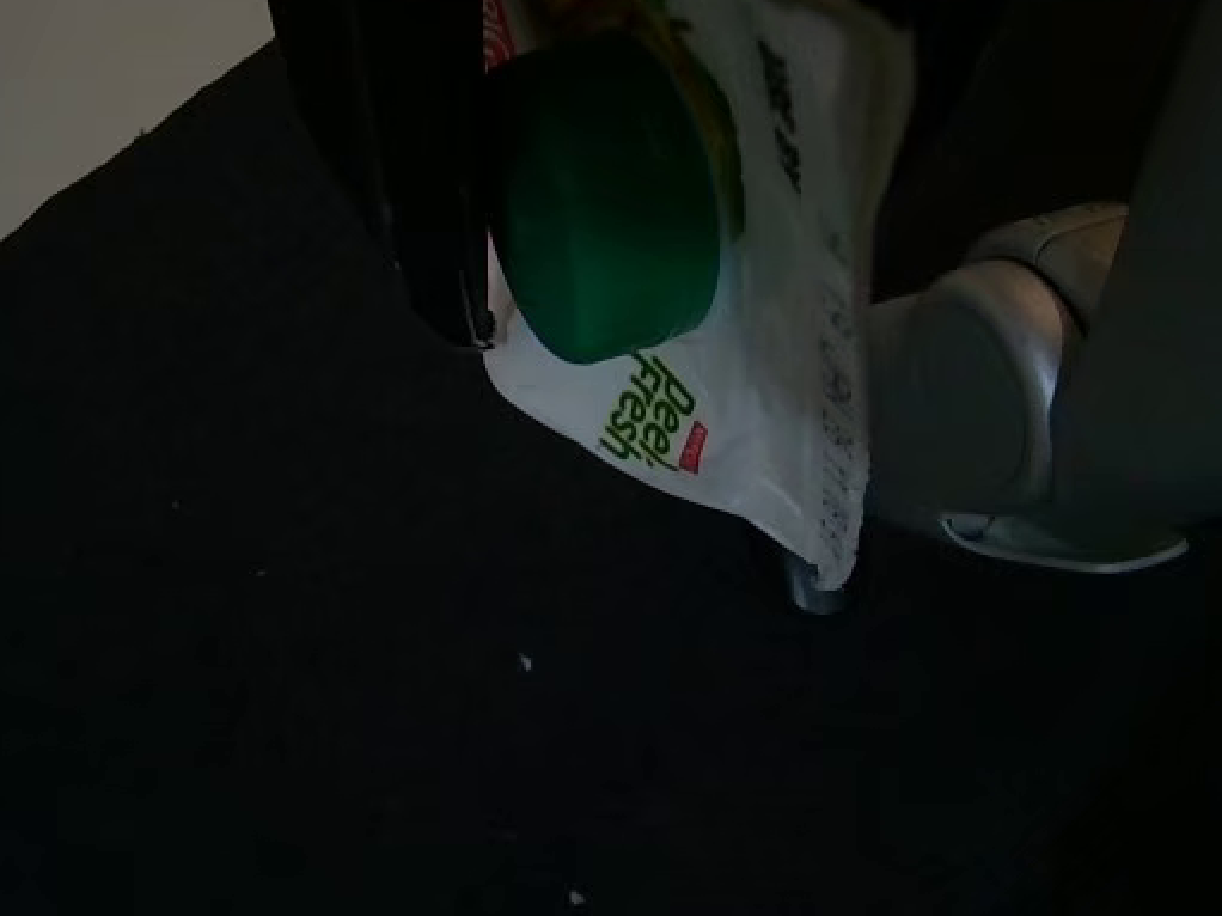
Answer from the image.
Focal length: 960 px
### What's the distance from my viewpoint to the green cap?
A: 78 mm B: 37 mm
A

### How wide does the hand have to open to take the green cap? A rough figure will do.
20 mm

